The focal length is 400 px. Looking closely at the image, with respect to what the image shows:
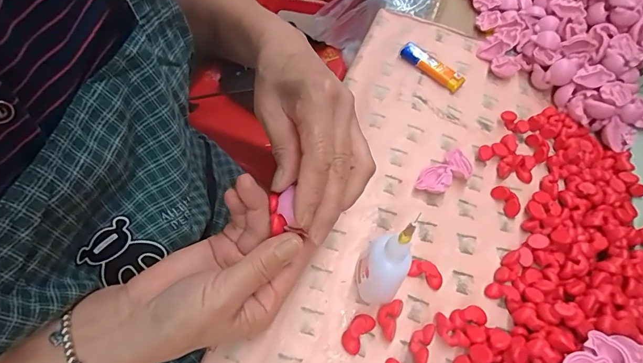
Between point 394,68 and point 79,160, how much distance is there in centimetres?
34.4

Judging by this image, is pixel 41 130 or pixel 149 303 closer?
pixel 41 130

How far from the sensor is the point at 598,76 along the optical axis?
44.4 centimetres

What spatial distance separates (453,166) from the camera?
381 millimetres

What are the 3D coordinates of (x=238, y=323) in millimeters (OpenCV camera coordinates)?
(-54, 93, 263)

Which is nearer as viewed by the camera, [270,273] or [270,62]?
[270,273]

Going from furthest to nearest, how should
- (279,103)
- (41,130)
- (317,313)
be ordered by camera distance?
(317,313)
(279,103)
(41,130)

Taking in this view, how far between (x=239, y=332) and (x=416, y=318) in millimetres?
141

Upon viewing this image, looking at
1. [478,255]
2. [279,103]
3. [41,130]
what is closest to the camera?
[41,130]

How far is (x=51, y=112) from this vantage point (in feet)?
0.677

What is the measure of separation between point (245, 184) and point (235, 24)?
5.98 inches

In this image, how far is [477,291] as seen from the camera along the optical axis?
341mm

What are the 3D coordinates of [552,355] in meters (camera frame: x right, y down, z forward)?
(0.164, 0.124, 0.288)

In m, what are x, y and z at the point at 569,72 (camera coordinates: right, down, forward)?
(0.277, -0.121, 0.449)

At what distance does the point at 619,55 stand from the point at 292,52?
14.98 inches

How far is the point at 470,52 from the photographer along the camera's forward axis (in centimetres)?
49.4

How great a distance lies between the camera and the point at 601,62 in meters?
0.448

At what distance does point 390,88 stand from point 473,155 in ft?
0.375

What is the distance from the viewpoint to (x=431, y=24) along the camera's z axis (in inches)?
20.14

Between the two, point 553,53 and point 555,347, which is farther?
point 553,53

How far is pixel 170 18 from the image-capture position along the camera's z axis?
26.9 cm

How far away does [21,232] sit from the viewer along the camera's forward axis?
0.200 meters

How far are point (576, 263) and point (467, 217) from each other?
0.093 meters
